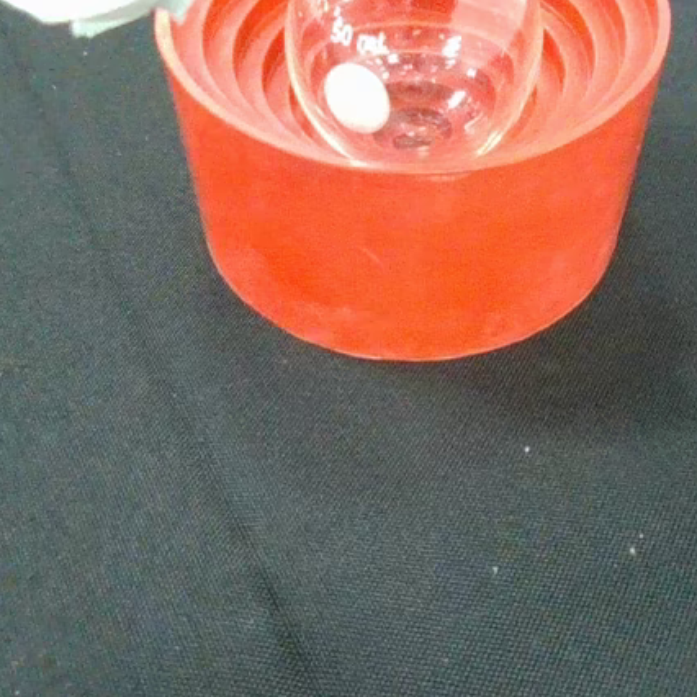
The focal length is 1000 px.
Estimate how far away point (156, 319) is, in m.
0.206
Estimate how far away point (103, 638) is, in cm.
16.4
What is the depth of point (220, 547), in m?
0.174
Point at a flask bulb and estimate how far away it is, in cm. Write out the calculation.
Position in the image: (418, 61)
Edge pixels: (290, 78), (537, 78)
Apparent size = 537 - 290 = 247 px
Actual size ≈ 4.7 cm
Depth = focal length · actual size / apparent size = 1000 · 4.7 / 247 = 19.0 cm
